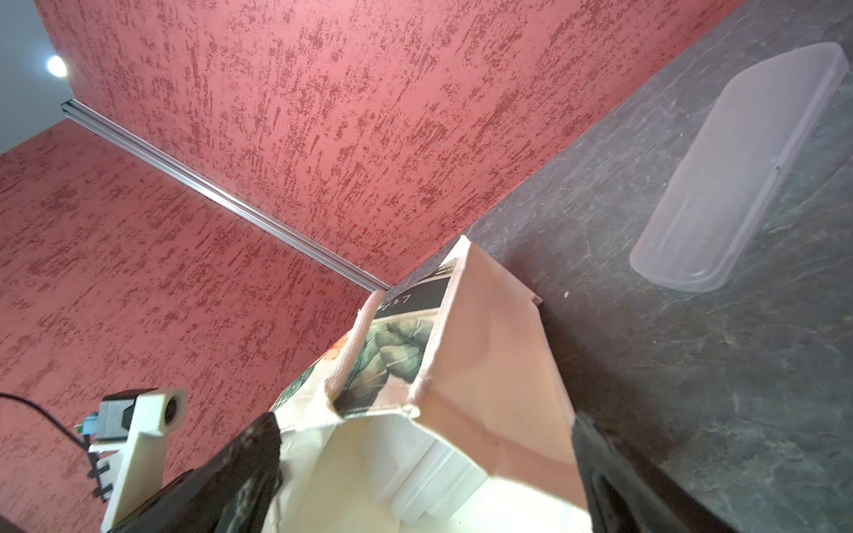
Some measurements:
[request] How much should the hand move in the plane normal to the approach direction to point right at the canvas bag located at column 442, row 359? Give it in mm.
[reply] The sideways and vertical offset from the gripper's axis to the canvas bag located at column 442, row 359 is 11 millimetres to the right and 41 millimetres down.
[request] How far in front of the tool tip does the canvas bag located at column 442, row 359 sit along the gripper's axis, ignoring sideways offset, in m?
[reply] About 0.073 metres along the axis.
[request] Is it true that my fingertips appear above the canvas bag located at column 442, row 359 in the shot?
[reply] No.
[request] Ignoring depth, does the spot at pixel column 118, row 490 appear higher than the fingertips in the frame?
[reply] No.
